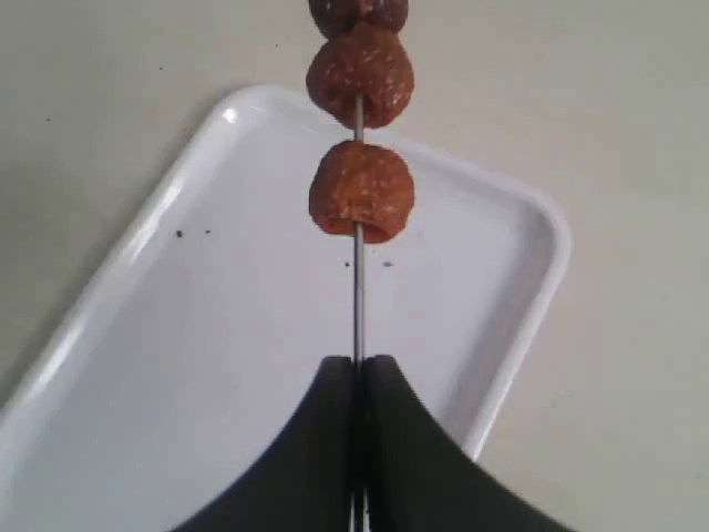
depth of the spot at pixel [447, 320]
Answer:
9.3 inches
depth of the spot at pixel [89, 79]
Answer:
13.1 inches
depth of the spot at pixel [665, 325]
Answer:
8.6 inches
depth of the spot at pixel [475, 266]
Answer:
9.5 inches
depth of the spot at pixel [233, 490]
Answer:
2.8 inches
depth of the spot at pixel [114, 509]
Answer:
9.4 inches
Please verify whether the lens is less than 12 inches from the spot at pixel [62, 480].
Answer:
yes
